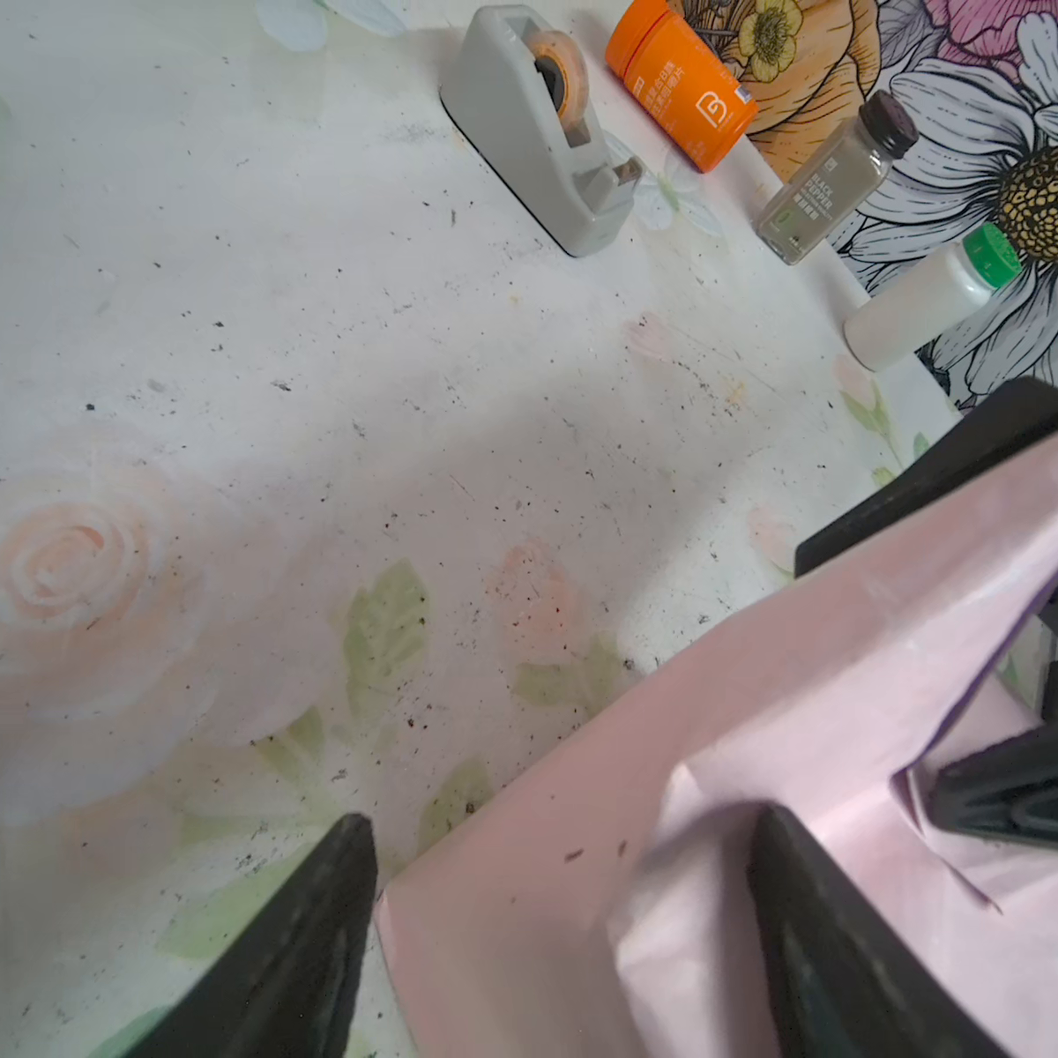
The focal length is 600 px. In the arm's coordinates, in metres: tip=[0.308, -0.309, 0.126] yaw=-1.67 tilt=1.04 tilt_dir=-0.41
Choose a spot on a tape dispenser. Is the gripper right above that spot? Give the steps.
Tape dispenser: at (514, 85)
Going straight down, the gripper lands at: (386, 854)
Error right in the image ≈ 0.011 m
Error up in the image ≈ 0.327 m
Image right, in the arm's axes = (cos(yaw), sin(yaw)) = (cos(-1.67), sin(-1.67)) = (-0.099, -0.995)
Image up, in the arm's axes = (-sin(yaw), cos(yaw)) = (0.995, -0.099)
Move = error right × image right + error up × image up = 0.011 × (-0.099, -0.995) + 0.327 × (0.995, -0.099) = (0.324, -0.043) m
New position = tip + move = (0.308, -0.309) + (0.324, -0.043) = (0.632, -0.352) m
Distance to move = √(0.324² + (-0.043)²) = 0.327 m
Lined up (within 0.02 m)? 0.327 ≥ 0.02, so no
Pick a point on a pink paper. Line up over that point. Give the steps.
Pink paper: at (614, 972)
Going straight down, the gripper lands at: (386, 854)
Error right in the image ≈ 0.004 m
Error up in the image ≈ -0.014 m
Image right, in the arm's axes = (cos(yaw), sin(yaw)) = (cos(-1.67), sin(-1.67)) = (-0.099, -0.995)
Image up, in the arm's axes = (-sin(yaw), cos(yaw)) = (0.995, -0.099)
Move = error right × image right + error up × image up = 0.004 × (-0.099, -0.995) + (-0.014) × (0.995, -0.099) = (-0.014, -0.003) m
New position = tip + move = (0.308, -0.309) + (-0.014, -0.003) = (0.294, -0.312) m
Distance to move = √((-0.014)² + (-0.003)²) = 0.014 m
Lined up already (within 0.02 m)? 0.014 < 0.02, so yes
